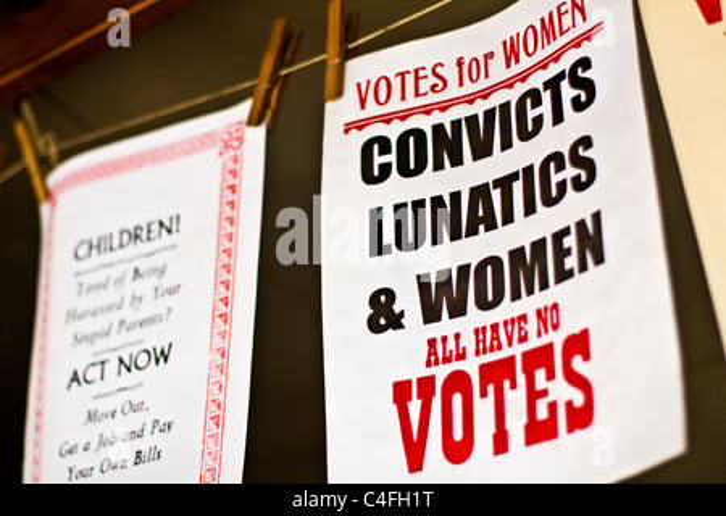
Operator: As seen in the photo, which lies farther from the camera: the point at (576,408) or the wooden clothespin near (271,73)? Answer in a sentence.
Robot: It's the wooden clothespin near (271,73).
Operator: How far do you reckon the white paper poster near (147,308) is from the wooden clothespin near (271,73) in millimeters? Tell me briefly.
Robot: About 190 mm apart.
Operator: The white paper poster near (147,308) — depth in millimeters? Tell me briefly.
Robot: Somewhere near 1077 mm.
Operator: How far from the camera would you say the point at (228,244) is in millimeters? Answer in a sentence.
Robot: The depth is 1053 mm.
